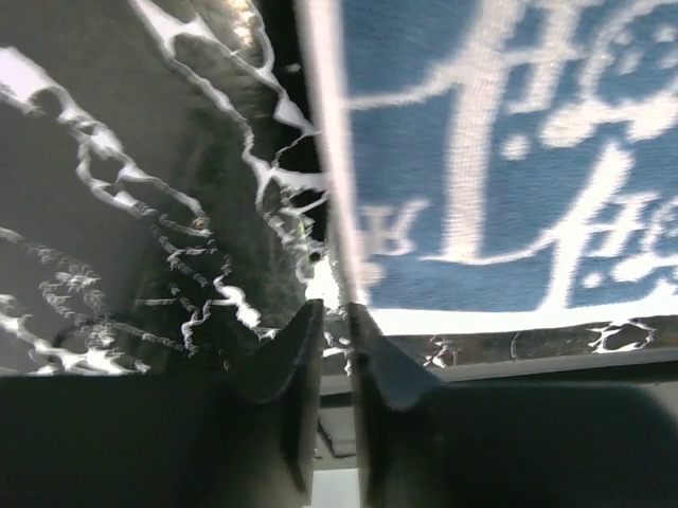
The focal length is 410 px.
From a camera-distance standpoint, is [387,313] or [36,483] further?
[387,313]

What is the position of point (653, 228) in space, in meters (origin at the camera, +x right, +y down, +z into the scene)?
(0.096, -0.009, 0.126)

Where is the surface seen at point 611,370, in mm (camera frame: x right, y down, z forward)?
(147, 61, 222)

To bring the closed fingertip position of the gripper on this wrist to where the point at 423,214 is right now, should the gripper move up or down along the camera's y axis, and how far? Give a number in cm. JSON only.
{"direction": "up", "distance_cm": 3.2}

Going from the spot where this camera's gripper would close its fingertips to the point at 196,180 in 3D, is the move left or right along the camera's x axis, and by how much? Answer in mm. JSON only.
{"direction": "left", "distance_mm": 41}

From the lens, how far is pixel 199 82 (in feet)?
0.327

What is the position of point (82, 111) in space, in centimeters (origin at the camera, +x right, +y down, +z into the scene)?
(-6.6, -3.8, 10.5)

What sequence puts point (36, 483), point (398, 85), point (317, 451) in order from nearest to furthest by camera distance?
point (36, 483), point (398, 85), point (317, 451)

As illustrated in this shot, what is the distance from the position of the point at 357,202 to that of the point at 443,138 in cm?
3.1

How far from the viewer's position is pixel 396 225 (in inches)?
5.00

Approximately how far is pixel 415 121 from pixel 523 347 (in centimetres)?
14.4

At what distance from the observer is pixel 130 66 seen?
3.80 inches

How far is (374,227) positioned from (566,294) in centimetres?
7.6

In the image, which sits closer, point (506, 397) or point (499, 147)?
point (506, 397)

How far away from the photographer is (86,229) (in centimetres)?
13.6

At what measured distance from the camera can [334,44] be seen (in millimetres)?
91

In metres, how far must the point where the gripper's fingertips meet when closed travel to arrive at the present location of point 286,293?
0.025

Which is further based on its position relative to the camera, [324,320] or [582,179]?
[324,320]

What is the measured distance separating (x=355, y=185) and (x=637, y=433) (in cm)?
9.4

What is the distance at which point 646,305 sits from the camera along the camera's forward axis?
0.153m

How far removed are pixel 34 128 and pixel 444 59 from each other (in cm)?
10.6

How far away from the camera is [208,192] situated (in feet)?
0.411

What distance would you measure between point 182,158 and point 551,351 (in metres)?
0.189

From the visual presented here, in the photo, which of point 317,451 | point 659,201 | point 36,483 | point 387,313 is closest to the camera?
point 36,483

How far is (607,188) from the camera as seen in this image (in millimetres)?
115

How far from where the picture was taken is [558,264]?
0.135m

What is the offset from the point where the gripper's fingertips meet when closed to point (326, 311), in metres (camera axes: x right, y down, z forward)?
(-0.004, 0.003, 0.025)
